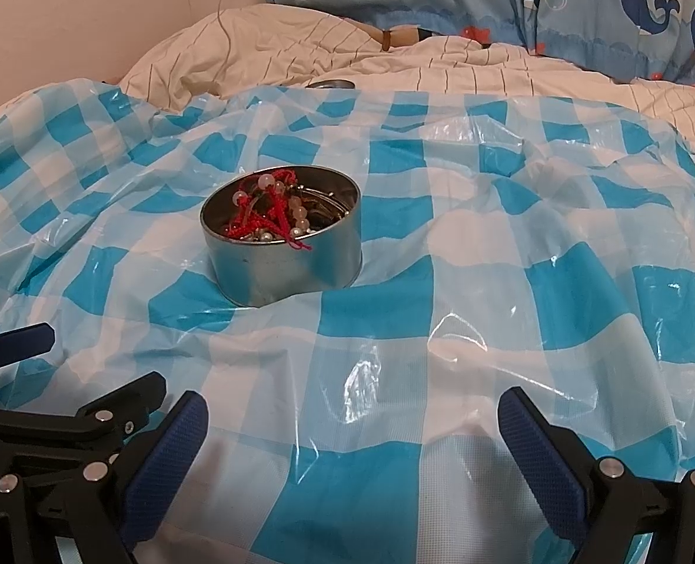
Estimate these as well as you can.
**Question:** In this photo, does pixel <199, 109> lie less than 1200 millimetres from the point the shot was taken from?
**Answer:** Yes.

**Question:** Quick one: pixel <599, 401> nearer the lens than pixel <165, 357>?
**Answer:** Yes.

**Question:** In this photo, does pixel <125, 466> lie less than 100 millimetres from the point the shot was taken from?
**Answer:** Yes.

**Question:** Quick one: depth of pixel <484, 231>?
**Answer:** About 212 millimetres.

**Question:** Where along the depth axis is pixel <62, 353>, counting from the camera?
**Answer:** About 194 millimetres.

